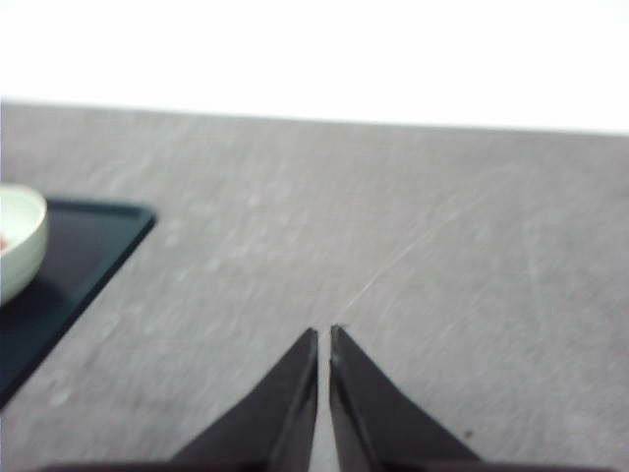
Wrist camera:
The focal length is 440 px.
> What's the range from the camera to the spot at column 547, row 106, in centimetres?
approximately 66.5 cm
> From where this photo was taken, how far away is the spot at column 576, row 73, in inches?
approximately 25.0 in
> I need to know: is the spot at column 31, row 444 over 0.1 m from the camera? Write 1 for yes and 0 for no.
1
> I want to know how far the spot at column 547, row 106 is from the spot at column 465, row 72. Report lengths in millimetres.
approximately 136 mm
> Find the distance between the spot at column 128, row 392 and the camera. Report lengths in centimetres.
approximately 26.9 cm
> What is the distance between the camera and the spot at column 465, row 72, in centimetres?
approximately 65.1 cm
